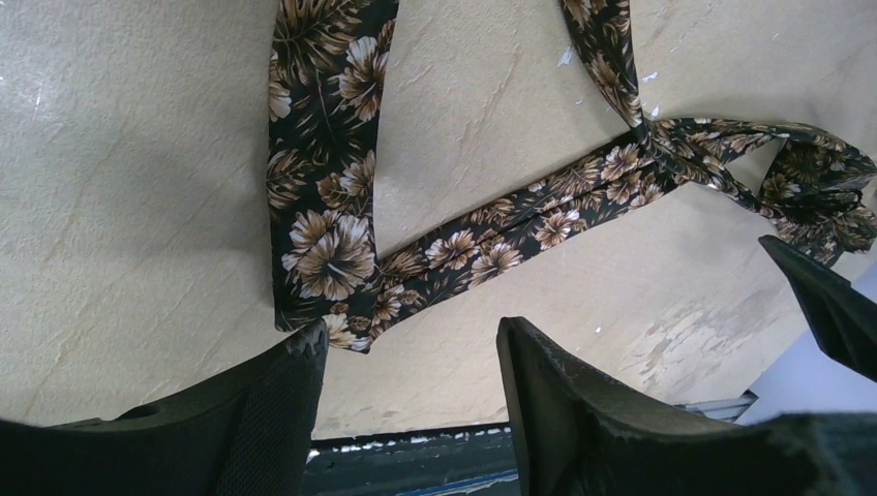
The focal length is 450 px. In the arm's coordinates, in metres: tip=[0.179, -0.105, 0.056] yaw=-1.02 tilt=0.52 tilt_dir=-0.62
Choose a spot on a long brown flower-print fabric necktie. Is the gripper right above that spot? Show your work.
Long brown flower-print fabric necktie: at (339, 286)
Spot straight below the gripper: (369, 248)
Offset right in the picture: about -0.019 m
Offset up in the picture: about 0.007 m (measured parallel to the ground, though from here the point appears below the landing spot)
Picture right, in the arm's axes = (cos(yaw), sin(yaw)) = (cos(-1.02), sin(-1.02)) = (0.523, -0.852)
Picture up, in the arm's axes = (-sin(yaw), cos(yaw)) = (0.852, 0.523)
Move = offset right * picture right + offset up * picture up = -0.019 * (0.523, -0.852) + 0.007 * (0.852, 0.523) = (-0.004, 0.020) m
New position = tip + move = (0.179, -0.105) + (-0.004, 0.020) = (0.175, -0.085) m
Distance to move = sqrt((-0.004)^2 + 0.020^2) = 0.02040 m
Lined up (within 0.02 m)? 0.02040 >= 0.02, so no
